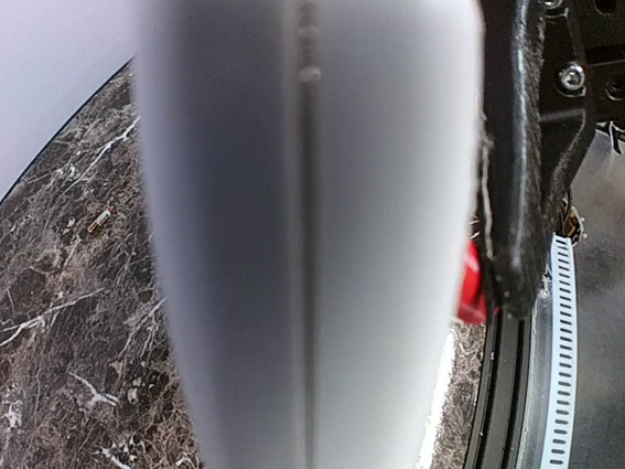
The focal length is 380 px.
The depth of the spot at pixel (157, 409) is 31.8 cm.
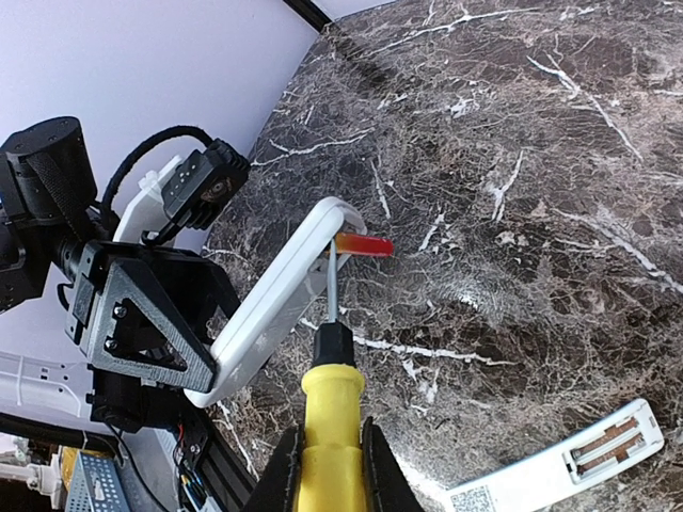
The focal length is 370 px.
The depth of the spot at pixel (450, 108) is 35.2 cm.
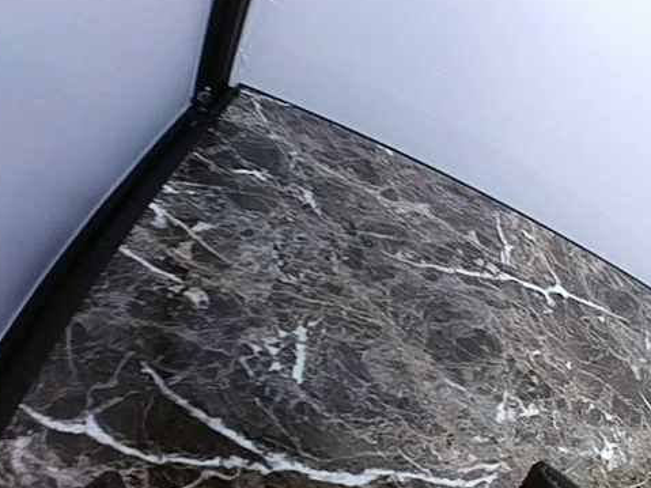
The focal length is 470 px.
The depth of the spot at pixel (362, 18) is 39.9 cm.
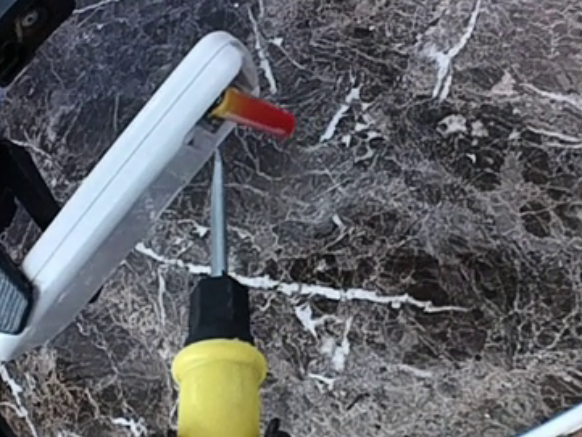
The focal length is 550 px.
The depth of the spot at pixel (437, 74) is 30.1 cm.
